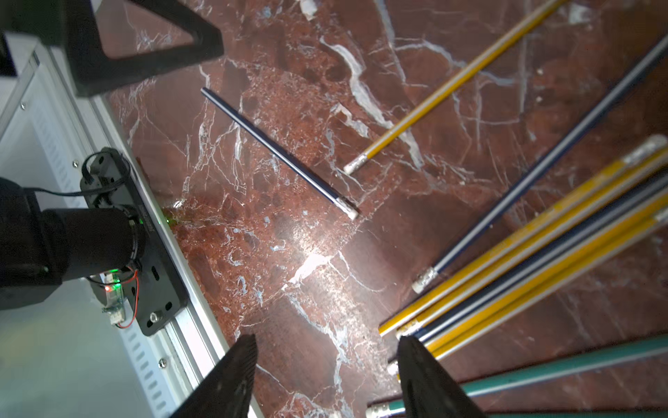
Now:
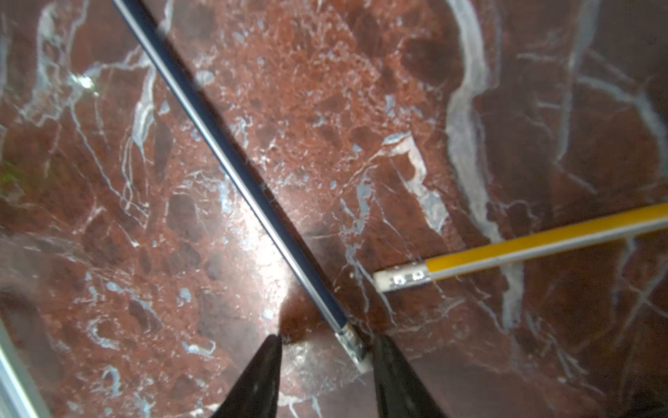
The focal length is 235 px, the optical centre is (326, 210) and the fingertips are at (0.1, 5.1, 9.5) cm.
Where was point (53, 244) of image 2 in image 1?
[210, 220]
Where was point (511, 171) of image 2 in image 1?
[386, 96]
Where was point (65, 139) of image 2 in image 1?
[211, 170]
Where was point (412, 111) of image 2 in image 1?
[337, 94]
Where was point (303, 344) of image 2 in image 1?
[325, 222]
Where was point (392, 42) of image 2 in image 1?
[321, 74]
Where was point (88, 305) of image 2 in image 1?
[227, 245]
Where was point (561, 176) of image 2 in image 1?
[408, 87]
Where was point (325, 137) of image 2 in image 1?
[307, 121]
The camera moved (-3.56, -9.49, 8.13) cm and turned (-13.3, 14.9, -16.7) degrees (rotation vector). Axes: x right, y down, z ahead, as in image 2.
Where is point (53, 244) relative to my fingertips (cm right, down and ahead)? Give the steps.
Match in image 1: (210, 220)
Lens distortion: small
With the camera's turn undone = (210, 220) rotated by (13.3, -14.9, 16.7) degrees = (126, 109)
Disparity in y = 109 − 244 = -135 px
Pixels from centre = 109 − 210 = -101 px
Depth = (focal length × move down − pixels from centre × move ahead) ÷ disparity = (235 × (-9.49) − (-101) × 8.13) ÷ (-135) = (-2230.15 − (-821.13)) ÷ (-135) = -1409.02 ÷ (-135) = 10.4 cm
Right of the camera = (x − centre x) × depth ÷ focal length = (53 − 326) × 10.4 ÷ 235 = -12.1 cm
Down from the camera = (y − centre y) × depth ÷ focal length = (244 − 210) × 10.4 ÷ 235 = 1.5 cm
Offset = (right, down, depth) − fingertips = (-12.1, 1.5, 10.4) − (0.1, 5.1, 9.5) = (-12.2, -3.6, 0.9) cm
Between the fingers? no
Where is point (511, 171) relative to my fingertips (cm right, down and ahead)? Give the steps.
Match in image 1: (386, 96)
Lens distortion: small
With the camera's turn undone = (386, 96) rotated by (13.3, -14.9, 16.7) degrees = (369, 45)
Disparity in x = 369 − 511 = -142 px
Pixels from centre = 369 − 326 = 43 px
Depth = (focal length × move right − pixels from centre × move ahead) ÷ disparity = (235 × (-3.56) − 43 × 8.13) ÷ (-142) = (-836.6 − 349.59) ÷ (-142) = -1186.19 ÷ (-142) = 8.4 cm
Right of the camera = (x − centre x) × depth ÷ focal length = (511 − 326) × 8.4 ÷ 235 = 6.6 cm
Down from the camera = (y − centre y) × depth ÷ focal length = (171 − 210) × 8.4 ÷ 235 = -1.4 cm
Offset = (right, down, depth) − fingertips = (6.6, -1.4, 8.4) − (0.1, 5.1, 9.5) = (6.5, -6.5, -1.1) cm
Between the fingers? no
